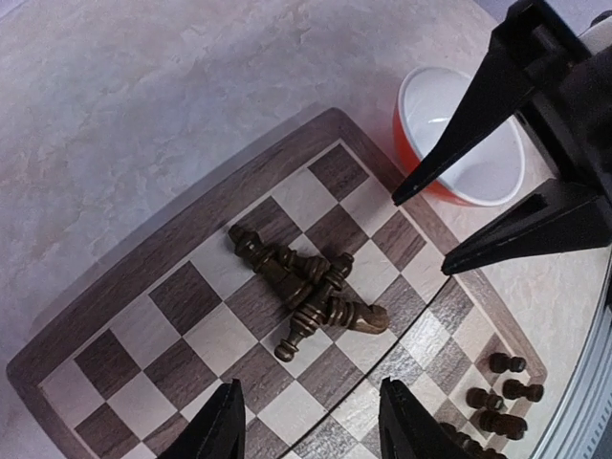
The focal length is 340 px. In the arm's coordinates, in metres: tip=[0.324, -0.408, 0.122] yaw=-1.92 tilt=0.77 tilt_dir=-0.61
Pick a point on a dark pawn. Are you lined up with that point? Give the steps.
Dark pawn: pixel (479, 399)
Spot straight below the gripper: (272, 366)
Gap right in the picture ~ 0.138 m
Gap up in the picture ~ -0.038 m
Picture right, in the arm's axes = (cos(yaw), sin(yaw)) = (cos(-1.92), sin(-1.92)) = (-0.342, -0.940)
Picture up, in the arm's axes = (-sin(yaw), cos(yaw)) = (0.940, -0.342)
Move = gap right * picture right + gap up * picture up = 0.138 * (-0.342, -0.940) + (-0.038) * (0.940, -0.342) = (-0.083, -0.117) m
Goal = tip + move = (0.324, -0.408) + (-0.083, -0.117) = (0.241, -0.525) m
Distance to move = sqrt((-0.083)**2 + (-0.117)**2) = 0.143 m
Lined up (within 0.02 m)? 0.143 >= 0.02, so no
